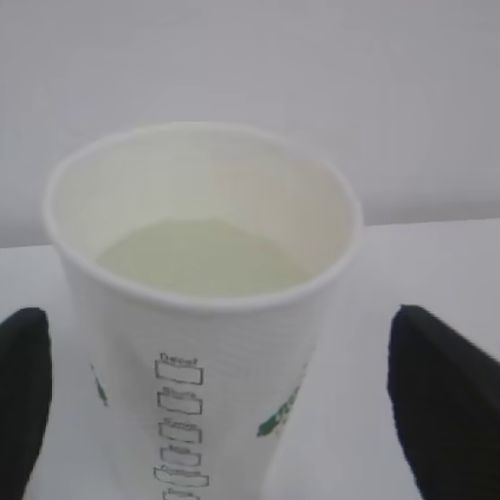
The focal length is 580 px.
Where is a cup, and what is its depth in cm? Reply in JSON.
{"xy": [203, 335], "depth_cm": 12.8}
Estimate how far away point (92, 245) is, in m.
0.172
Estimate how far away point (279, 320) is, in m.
0.132
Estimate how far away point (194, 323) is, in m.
0.125
